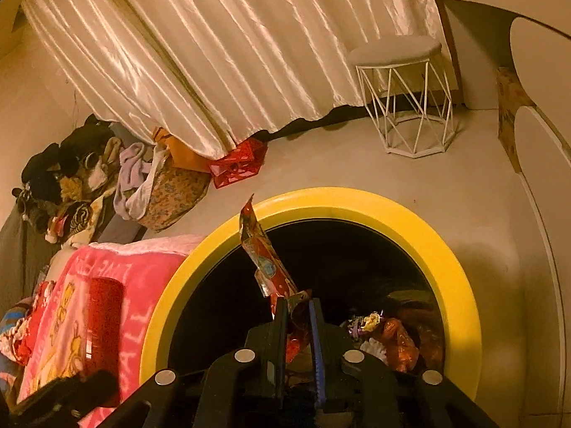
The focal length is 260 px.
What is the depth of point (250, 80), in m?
1.079
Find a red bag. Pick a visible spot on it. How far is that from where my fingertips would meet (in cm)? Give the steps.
Where the fingertips would meet: pixel (299, 313), depth ~ 12.9 cm
Red bag: pixel (243, 163), depth ~ 138.3 cm
Ahead = object depth - fingertip depth = 138.3 - 12.9 = 125.4 cm
Right of the fingertips ~ -30.2 cm
Down from the fingertips ~ -48.4 cm
Total distance = sqrt(ahead**2 + right**2 + down**2) = sqrt(125.4**2 + (-30.2)**2 + (-48.4)**2) = 137.8 cm
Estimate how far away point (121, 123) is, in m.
1.400
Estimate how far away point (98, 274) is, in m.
0.399
